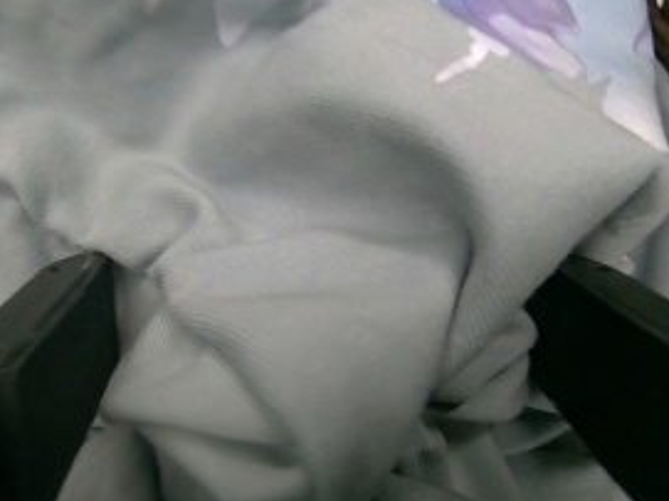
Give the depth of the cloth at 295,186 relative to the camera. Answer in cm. The depth is 9.0 centimeters.
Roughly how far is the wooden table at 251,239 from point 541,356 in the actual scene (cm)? No wooden table in view, so I can't say.
